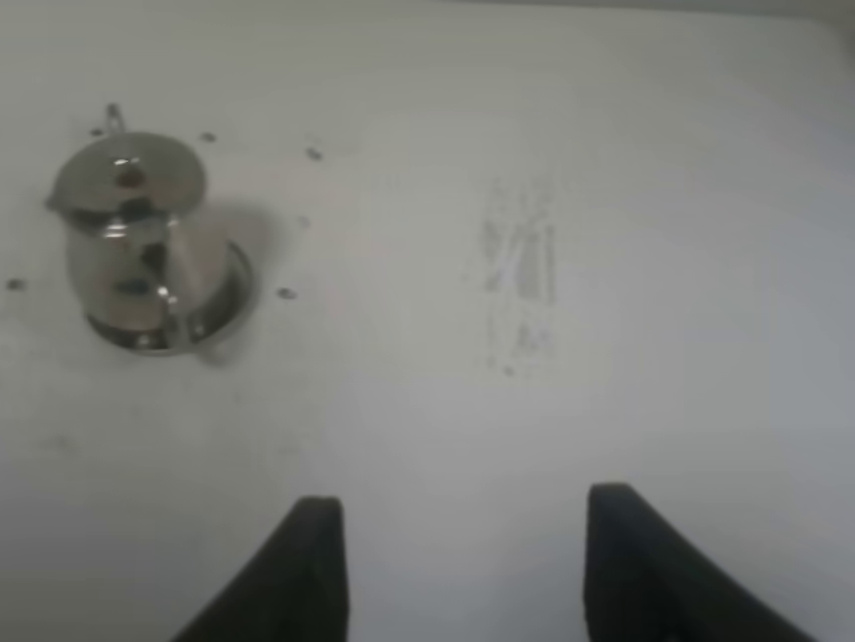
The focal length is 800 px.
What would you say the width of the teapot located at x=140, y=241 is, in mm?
82 mm
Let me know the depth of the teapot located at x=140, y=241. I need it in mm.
389 mm
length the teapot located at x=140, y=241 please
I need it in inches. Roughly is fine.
5 in
